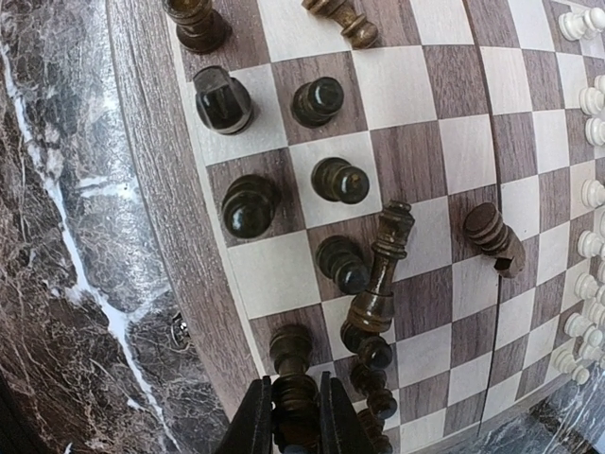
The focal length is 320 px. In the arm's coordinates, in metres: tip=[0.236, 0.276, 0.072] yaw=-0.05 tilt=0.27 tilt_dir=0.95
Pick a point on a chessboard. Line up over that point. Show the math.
Chessboard: at (460, 117)
Spot straight below the gripper: (287, 360)
Error right in the image ≈ 0.074 m
Error up in the image ≈ 0.089 m
Image right, in the arm's axes = (cos(yaw), sin(yaw)) = (cos(-0.05), sin(-0.05)) = (0.999, -0.050)
Image up, in the arm's axes = (-sin(yaw), cos(yaw)) = (0.050, 0.999)
Move = error right × image right + error up × image up = 0.074 × (0.999, -0.050) + 0.089 × (0.050, 0.999) = (0.078, 0.085) m
New position = tip + move = (0.236, 0.276) + (0.078, 0.085) = (0.314, 0.361) m
Length of the move = √(0.078² + 0.085²) = 0.115 m
Lined up already (within 0.02 m)? 0.115 ≥ 0.02, so no
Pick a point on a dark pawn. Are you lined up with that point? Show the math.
Dark pawn: at (318, 99)
Spot straight below the gripper: (287, 360)
Error right in the image ≈ 0.009 m
Error up in the image ≈ 0.087 m
Image right, in the arm's axes = (cos(yaw), sin(yaw)) = (cos(-0.05), sin(-0.05)) = (0.999, -0.050)
Image up, in the arm's axes = (-sin(yaw), cos(yaw)) = (0.050, 0.999)
Move = error right × image right + error up × image up = 0.009 × (0.999, -0.050) + 0.087 × (0.050, 0.999) = (0.013, 0.086) m
New position = tip + move = (0.236, 0.276) + (0.013, 0.086) = (0.249, 0.362) m
Length of the move = √(0.013² + 0.086²) = 0.087 m
Lined up (within 0.02 m)? 0.087 ≥ 0.02, so no
